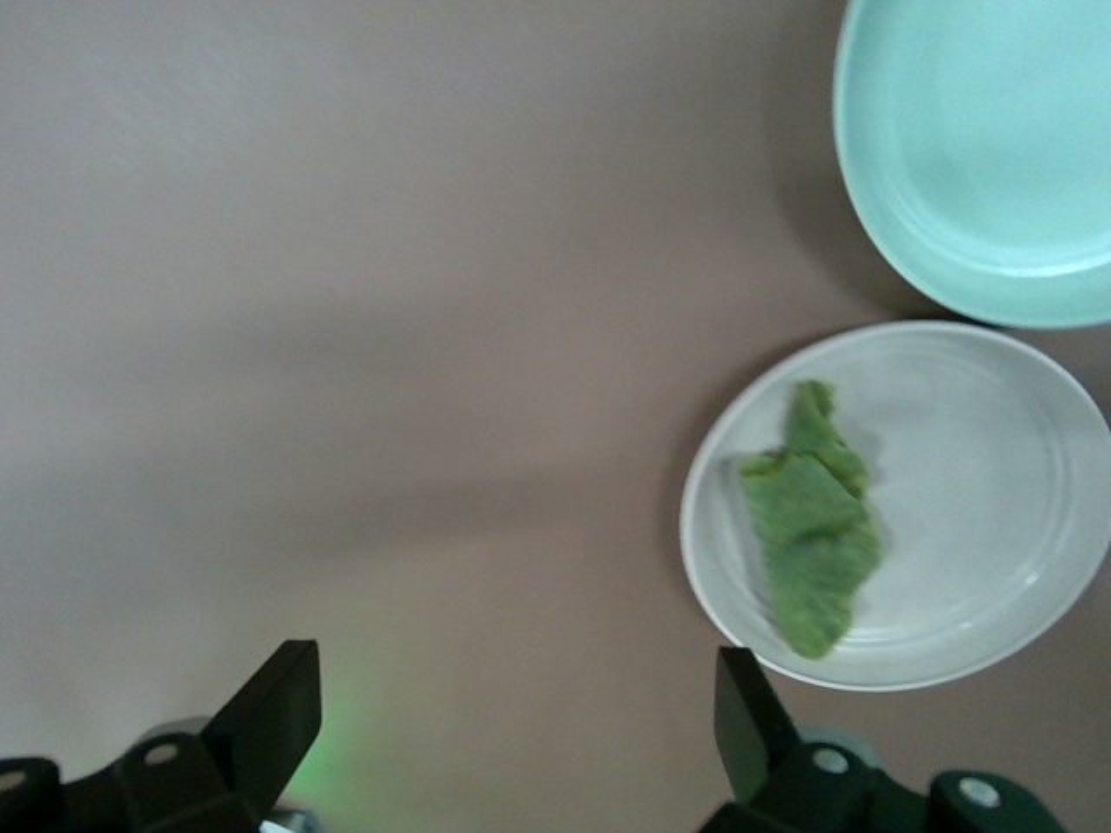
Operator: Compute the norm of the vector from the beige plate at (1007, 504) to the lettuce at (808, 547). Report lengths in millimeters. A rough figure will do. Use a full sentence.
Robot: Going straight from the beige plate at (1007, 504) to the lettuce at (808, 547) covers 101 mm.
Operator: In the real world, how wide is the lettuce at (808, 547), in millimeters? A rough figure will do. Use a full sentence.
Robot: To fit around the lettuce at (808, 547), the fingers should spread 59 mm.
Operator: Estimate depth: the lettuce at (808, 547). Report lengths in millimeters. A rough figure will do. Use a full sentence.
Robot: The lettuce at (808, 547) has a depth from the camera of 329 mm.
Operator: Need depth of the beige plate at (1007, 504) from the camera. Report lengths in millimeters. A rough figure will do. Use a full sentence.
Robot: The distance between the lens and the beige plate at (1007, 504) is 328 mm.
